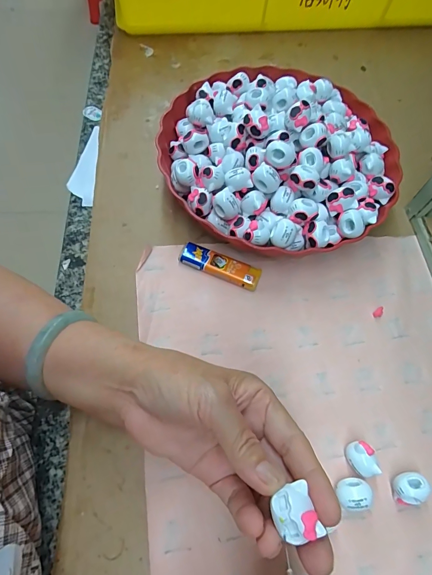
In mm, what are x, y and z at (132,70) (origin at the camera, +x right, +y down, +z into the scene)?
(-109, -284, 447)

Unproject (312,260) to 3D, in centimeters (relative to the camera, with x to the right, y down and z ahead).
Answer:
(9.9, -2.8, 35.0)

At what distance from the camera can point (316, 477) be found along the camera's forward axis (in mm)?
181

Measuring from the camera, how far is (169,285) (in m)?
0.329

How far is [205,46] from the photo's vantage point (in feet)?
1.578

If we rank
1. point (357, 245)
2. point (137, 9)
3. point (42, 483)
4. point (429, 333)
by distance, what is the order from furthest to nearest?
point (137, 9), point (357, 245), point (429, 333), point (42, 483)

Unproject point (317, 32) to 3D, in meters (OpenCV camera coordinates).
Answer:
(0.152, -0.381, 0.512)

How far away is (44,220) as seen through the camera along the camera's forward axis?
4.286ft

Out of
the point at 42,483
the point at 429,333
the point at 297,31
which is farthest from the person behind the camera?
the point at 297,31

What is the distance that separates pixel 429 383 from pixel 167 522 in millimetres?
248

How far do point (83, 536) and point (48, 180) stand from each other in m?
1.664

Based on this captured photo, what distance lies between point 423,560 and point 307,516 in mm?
166

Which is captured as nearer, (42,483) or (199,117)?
(42,483)

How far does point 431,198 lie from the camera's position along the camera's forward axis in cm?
34.2

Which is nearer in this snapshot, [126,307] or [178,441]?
[178,441]

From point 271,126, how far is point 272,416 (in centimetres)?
25.4

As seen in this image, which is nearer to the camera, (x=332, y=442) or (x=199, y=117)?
(x=332, y=442)

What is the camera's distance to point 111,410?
222 millimetres

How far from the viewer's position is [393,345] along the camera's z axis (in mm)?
318

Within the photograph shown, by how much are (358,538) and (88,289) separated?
29.9 centimetres

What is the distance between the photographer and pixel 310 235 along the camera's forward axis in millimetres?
300

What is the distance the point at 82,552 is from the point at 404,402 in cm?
27.8

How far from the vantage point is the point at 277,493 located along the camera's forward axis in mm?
174
